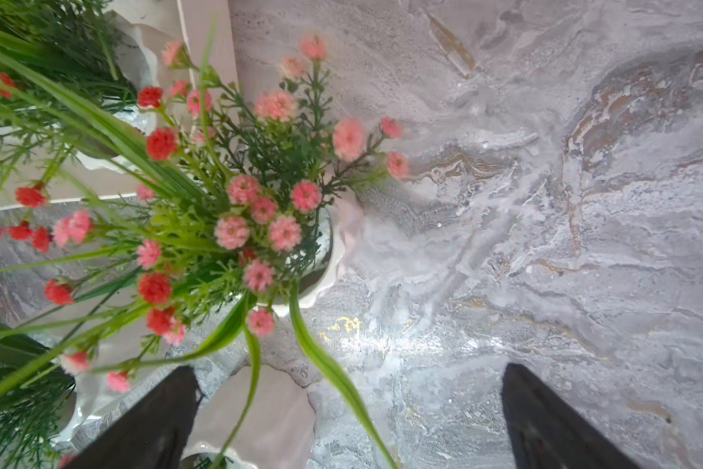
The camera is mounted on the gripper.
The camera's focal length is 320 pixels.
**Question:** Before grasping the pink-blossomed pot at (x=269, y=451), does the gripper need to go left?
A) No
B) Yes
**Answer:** B

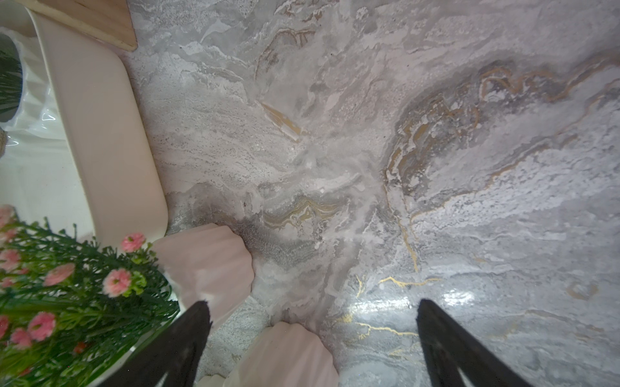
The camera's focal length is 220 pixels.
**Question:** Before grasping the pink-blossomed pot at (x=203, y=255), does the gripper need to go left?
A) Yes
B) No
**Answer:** A

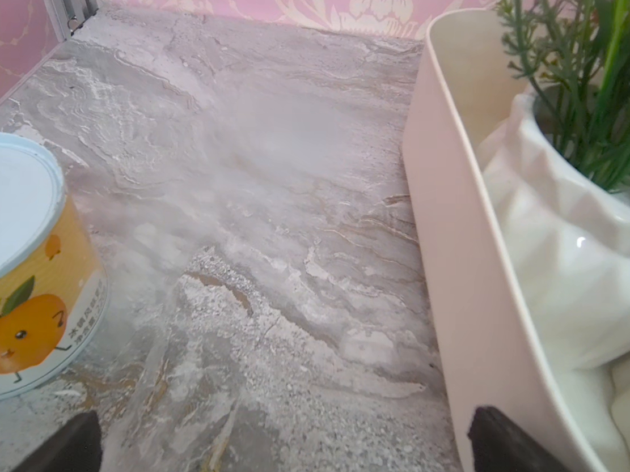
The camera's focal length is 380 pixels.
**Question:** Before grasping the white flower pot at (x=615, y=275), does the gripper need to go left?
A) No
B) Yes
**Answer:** A

